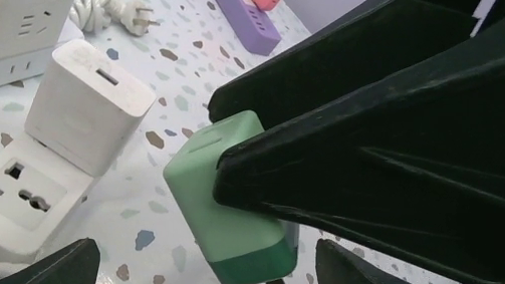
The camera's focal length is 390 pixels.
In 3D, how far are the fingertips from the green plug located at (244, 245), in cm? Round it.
The green plug located at (244, 245) is 4 cm away.
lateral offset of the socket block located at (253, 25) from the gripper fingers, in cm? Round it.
Maybe 5 cm to the right.
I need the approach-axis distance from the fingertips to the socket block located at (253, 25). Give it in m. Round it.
The socket block located at (253, 25) is 0.42 m ahead.
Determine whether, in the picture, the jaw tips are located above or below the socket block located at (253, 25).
In the picture, the jaw tips are below the socket block located at (253, 25).
